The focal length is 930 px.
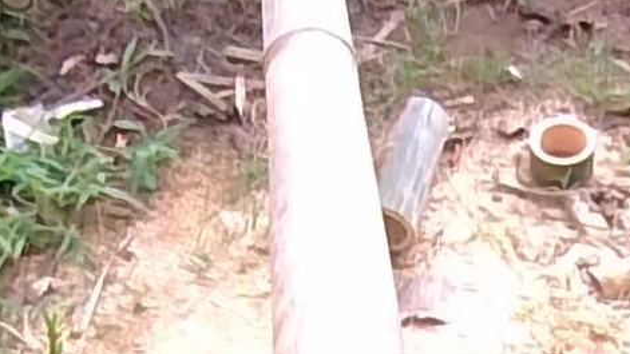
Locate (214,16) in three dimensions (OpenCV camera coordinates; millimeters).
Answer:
(-120, -194, 1140)

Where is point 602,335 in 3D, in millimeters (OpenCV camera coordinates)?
(233, 130, 737)

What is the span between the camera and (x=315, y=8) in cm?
80.0

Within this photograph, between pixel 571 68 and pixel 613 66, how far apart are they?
45 mm

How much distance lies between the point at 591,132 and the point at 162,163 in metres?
0.436

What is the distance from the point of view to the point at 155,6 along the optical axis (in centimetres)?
115.6

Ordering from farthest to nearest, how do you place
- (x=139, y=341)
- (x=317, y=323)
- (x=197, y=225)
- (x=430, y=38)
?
1. (x=430, y=38)
2. (x=197, y=225)
3. (x=139, y=341)
4. (x=317, y=323)

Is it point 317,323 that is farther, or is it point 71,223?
point 71,223

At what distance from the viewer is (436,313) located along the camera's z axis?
777 millimetres

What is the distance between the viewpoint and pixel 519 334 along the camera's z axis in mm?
747

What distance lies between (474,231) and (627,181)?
16.4 centimetres

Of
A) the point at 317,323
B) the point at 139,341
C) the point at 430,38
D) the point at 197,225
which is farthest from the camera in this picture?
the point at 430,38

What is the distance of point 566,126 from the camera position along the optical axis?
0.885 meters

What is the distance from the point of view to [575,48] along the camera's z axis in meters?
1.029

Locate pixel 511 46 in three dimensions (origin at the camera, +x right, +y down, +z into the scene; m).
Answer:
(0.224, -0.150, 1.043)

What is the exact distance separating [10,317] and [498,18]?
631mm

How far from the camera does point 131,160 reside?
96.8 cm

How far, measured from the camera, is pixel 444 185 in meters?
0.912

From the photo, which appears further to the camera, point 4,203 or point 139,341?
point 4,203

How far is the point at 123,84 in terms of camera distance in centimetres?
108.8

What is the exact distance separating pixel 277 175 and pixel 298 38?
148mm

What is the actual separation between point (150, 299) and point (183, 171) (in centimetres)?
18.3

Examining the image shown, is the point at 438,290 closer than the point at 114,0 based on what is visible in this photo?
Yes
